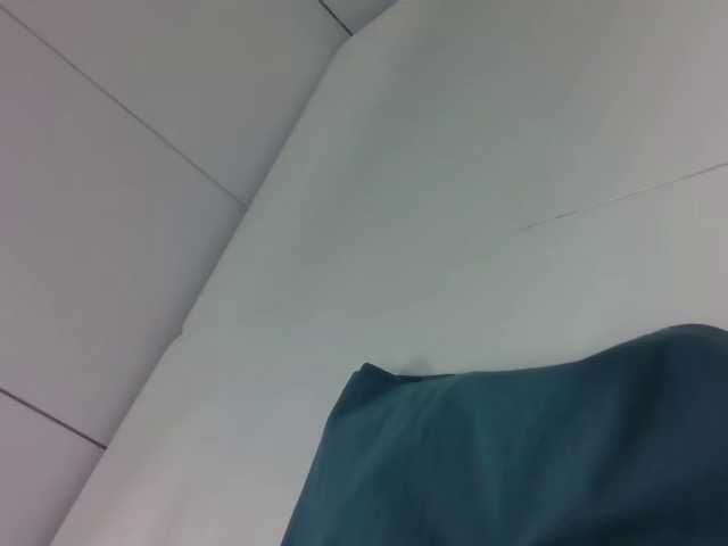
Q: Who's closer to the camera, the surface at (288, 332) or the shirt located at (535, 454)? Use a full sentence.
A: Depth-wise, of the surface at (288, 332) and the shirt located at (535, 454), the nearer is the shirt located at (535, 454).
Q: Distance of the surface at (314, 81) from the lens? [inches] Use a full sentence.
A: The estimated depth of the surface at (314, 81) from the camera is 44.7 inches.
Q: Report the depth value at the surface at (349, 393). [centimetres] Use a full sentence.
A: The surface at (349, 393) is at a depth of 48.8 centimetres.
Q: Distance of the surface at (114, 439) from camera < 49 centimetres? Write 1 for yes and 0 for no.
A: 0
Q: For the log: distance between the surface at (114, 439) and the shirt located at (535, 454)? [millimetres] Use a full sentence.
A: The actual distance between the surface at (114, 439) and the shirt located at (535, 454) is close to 660 millimetres.
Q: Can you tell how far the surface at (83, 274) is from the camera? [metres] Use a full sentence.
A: Looking through the camera, the surface at (83, 274) is about 0.856 metres away.
